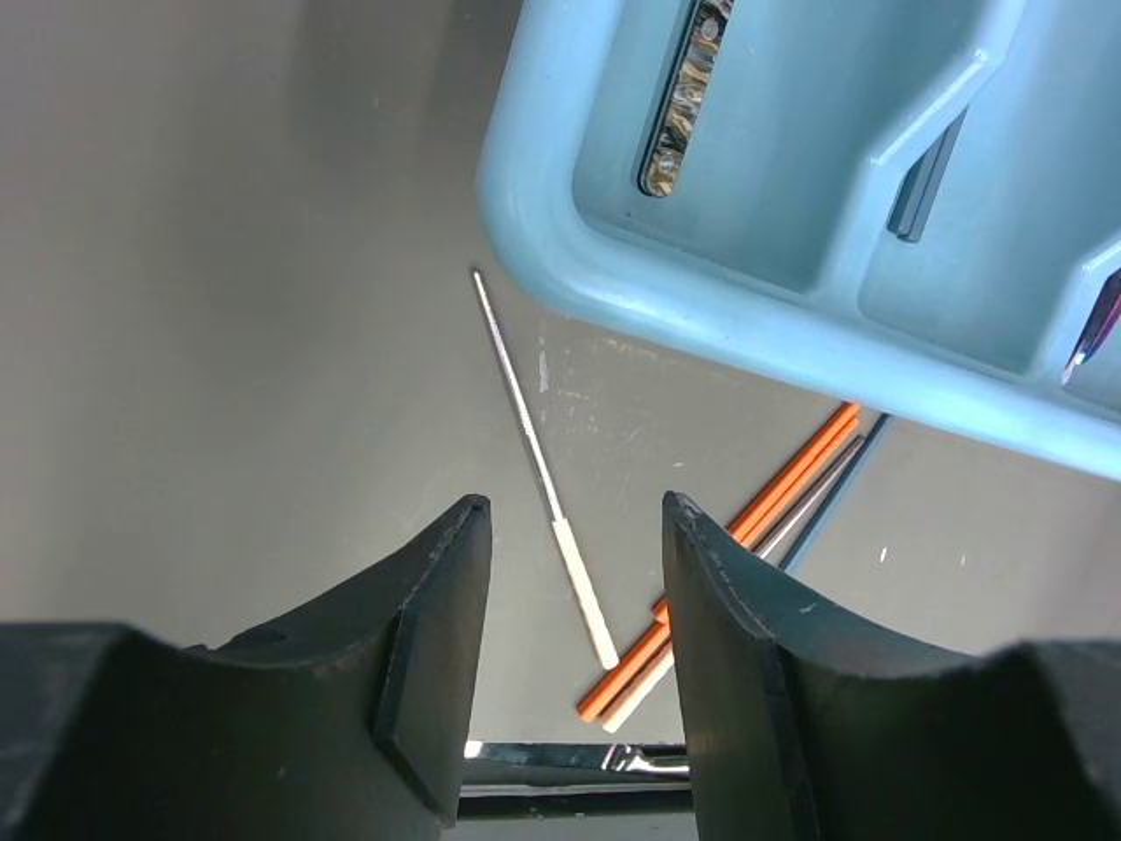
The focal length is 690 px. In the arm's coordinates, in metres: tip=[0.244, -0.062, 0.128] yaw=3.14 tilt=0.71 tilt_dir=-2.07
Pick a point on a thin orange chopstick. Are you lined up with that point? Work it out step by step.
Thin orange chopstick: at (831, 437)
Spot straight below the gripper: (461, 399)
Gap right in the picture: about 0.171 m
Gap up in the picture: about -0.034 m
Picture right, in the arm's axes = (cos(yaw), sin(yaw)) = (cos(3.14), sin(3.14)) = (-1.000, 0.002)
Picture up, in the arm's axes = (-sin(yaw), cos(yaw)) = (-0.002, -1.000)
Move = gap right * picture right + gap up * picture up = 0.171 * (-1.000, 0.002) + (-0.034) * (-0.002, -1.000) = (-0.171, 0.034) m
New position = tip + move = (0.244, -0.062) + (-0.171, 0.034) = (0.073, -0.028) m
Distance to move = sqrt((-0.171)^2 + 0.034^2) = 0.174 m
Lined up (within 0.02 m)? 0.174 >= 0.02, so no
